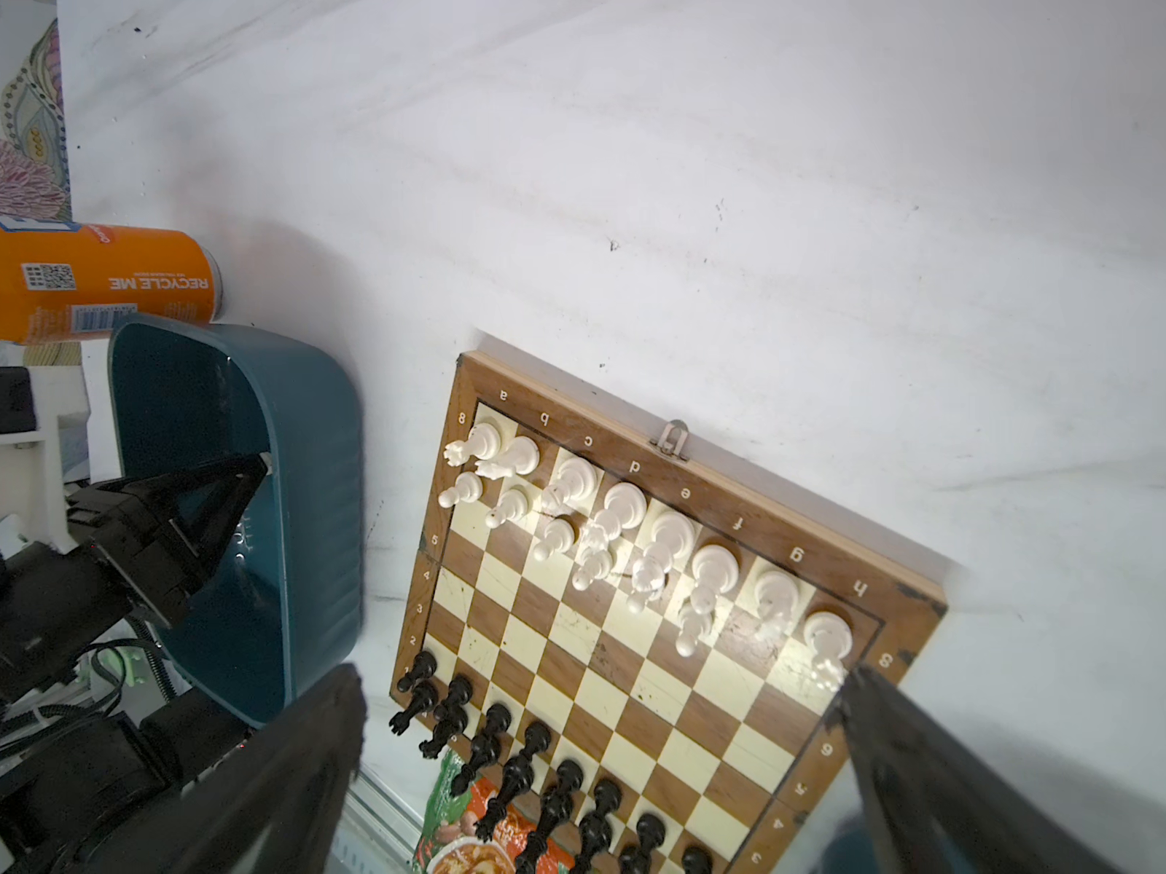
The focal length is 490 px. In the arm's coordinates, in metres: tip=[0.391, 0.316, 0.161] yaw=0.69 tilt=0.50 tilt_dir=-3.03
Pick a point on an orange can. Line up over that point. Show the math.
Orange can: pixel (82, 279)
Going straight down, the gripper lands at: (723, 476)
Error right in the image ~ -0.354 m
Error up in the image ~ 0.082 m
Image right, in the arm's axes = (cos(yaw), sin(yaw)) = (cos(0.69), sin(0.69)) = (0.771, 0.637)
Image up, in the arm's axes = (-sin(yaw), cos(yaw)) = (-0.637, 0.771)
Move = error right * image right + error up * image up = -0.354 * (0.771, 0.637) + 0.082 * (-0.637, 0.771) = (-0.325, -0.162) m
New position = tip + move = (0.391, 0.316) + (-0.325, -0.162) = (0.066, 0.154) m
Length of the move = sqrt((-0.325)**2 + (-0.162)**2) = 0.363 m
Lined up to begin with (within 0.02 m)? 0.363 >= 0.02, so no
